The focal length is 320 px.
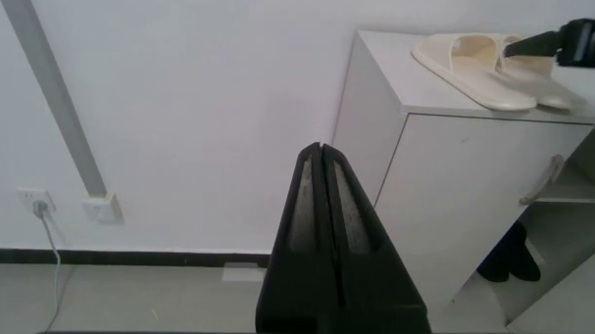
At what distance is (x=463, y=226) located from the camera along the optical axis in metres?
0.558

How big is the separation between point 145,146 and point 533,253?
3.364ft

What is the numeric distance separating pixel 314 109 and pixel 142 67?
0.374 metres

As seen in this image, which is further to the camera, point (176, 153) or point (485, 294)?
point (485, 294)

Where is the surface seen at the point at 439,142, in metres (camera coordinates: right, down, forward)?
(0.189, -0.033, 0.425)

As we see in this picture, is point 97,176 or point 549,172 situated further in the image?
point 97,176

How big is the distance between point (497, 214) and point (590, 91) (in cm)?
24.8

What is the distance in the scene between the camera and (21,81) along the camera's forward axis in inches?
25.06

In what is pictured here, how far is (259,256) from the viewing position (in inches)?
41.37

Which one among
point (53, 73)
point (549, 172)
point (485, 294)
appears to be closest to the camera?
point (549, 172)

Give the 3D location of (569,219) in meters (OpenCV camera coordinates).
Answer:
(0.633, 0.124, 0.732)

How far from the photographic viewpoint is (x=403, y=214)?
0.517 m

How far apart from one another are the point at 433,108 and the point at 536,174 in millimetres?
244

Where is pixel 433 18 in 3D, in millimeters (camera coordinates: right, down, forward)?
(275, -303, 639)

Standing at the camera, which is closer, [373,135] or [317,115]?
[373,135]

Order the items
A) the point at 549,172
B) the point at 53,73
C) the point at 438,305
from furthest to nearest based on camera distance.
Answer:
the point at 438,305 > the point at 53,73 > the point at 549,172

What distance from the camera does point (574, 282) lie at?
2.308 ft

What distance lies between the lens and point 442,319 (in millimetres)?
916

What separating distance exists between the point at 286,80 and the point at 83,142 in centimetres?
49.9

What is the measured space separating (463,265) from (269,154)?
50.1cm

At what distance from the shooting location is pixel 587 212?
27.21 inches

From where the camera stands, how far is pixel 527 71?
0.475 meters

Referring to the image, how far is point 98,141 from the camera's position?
739mm
